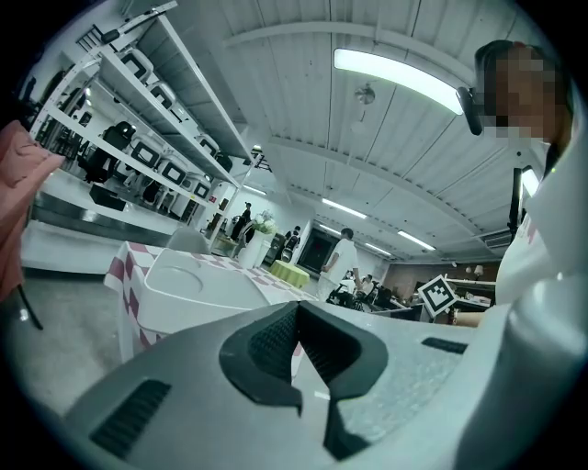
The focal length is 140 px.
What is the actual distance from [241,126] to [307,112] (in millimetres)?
1530

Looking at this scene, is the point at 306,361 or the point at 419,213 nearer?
the point at 306,361

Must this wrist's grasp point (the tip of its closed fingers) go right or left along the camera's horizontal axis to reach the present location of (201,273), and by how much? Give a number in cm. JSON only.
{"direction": "left", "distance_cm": 23.2}

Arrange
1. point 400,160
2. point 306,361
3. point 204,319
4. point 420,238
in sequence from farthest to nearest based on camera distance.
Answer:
point 420,238
point 400,160
point 306,361
point 204,319

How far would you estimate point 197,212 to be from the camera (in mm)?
1881

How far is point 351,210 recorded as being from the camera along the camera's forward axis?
3.457m

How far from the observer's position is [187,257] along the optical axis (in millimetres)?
310

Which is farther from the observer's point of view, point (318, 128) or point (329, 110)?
point (318, 128)

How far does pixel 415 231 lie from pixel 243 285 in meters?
4.851

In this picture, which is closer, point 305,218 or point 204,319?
point 204,319

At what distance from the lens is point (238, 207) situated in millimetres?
5685

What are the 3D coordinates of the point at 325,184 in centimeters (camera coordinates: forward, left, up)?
(363.7, -81.1, 133.4)

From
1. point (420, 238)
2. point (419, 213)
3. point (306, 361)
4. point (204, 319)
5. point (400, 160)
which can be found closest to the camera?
point (204, 319)

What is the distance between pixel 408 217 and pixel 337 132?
2.788 meters

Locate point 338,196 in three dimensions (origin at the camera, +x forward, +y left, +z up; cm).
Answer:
(398.4, -127.1, 107.3)

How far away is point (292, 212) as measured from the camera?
17.388 feet

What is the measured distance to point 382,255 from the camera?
16.881 ft

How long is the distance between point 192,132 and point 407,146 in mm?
5248

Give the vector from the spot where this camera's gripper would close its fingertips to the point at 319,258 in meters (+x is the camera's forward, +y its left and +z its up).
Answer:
(5.774, -0.995, -1.063)

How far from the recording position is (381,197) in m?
2.961

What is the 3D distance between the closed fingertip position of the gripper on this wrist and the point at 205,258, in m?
0.666

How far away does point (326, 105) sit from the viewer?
60.43 inches

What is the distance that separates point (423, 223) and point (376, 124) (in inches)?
114.61

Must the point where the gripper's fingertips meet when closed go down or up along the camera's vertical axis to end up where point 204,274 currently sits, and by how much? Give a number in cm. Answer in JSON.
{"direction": "down", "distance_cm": 4.7}

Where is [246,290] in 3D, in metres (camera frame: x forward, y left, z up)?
(0.341, 0.131, -0.154)

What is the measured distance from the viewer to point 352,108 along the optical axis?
141.7 cm

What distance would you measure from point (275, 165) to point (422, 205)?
3666 millimetres
